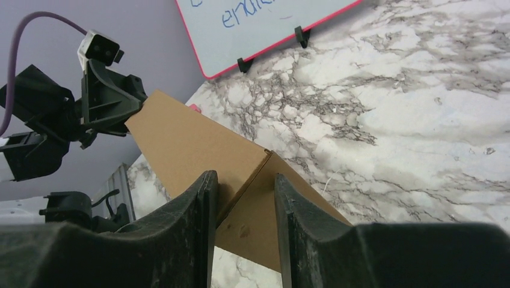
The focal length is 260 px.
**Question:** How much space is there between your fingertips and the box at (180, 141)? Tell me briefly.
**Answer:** 8.5 centimeters away.

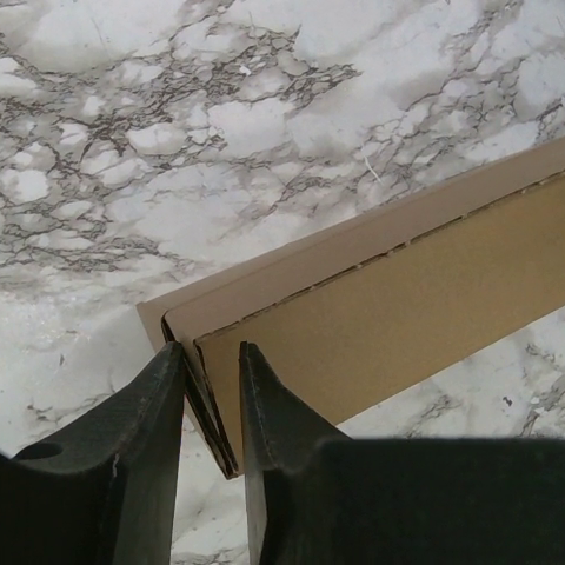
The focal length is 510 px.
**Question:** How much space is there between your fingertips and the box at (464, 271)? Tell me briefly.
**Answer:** 11.0 centimeters away.

